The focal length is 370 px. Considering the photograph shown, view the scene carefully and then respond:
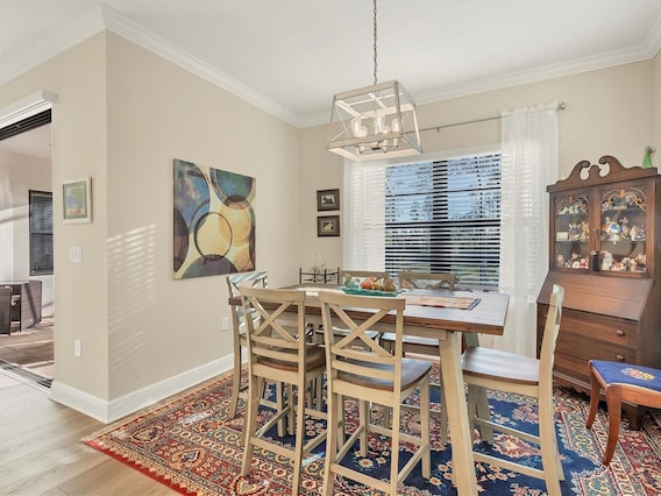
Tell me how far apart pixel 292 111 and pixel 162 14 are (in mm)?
2030

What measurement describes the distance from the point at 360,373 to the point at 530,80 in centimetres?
325

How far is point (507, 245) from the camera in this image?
352 centimetres

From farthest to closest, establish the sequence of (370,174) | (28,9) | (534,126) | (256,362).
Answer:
(370,174), (534,126), (28,9), (256,362)

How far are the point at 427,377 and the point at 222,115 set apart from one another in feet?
9.71

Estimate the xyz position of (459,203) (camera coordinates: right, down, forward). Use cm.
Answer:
(133, -46, 389)

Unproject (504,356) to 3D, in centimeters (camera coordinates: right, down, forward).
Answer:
(98, 61, 212)

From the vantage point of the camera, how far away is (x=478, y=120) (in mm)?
3711

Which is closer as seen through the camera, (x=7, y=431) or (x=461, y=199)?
(x=7, y=431)

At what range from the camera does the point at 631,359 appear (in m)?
2.45

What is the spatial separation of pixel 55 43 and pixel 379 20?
2.42m

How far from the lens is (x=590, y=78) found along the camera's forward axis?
10.7 feet

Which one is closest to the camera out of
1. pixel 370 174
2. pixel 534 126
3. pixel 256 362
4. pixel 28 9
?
pixel 256 362

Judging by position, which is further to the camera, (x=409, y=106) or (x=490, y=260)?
(x=490, y=260)

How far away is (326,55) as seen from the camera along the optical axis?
10.3ft

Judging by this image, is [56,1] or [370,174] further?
[370,174]

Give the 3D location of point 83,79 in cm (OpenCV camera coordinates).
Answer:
(-178, -121, 267)

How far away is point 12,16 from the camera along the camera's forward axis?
2509 mm

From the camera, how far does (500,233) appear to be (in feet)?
11.7

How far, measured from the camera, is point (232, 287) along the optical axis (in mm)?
2934

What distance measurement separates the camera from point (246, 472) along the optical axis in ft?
6.42

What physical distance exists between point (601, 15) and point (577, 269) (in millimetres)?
1824

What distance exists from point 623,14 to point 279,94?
2906 millimetres
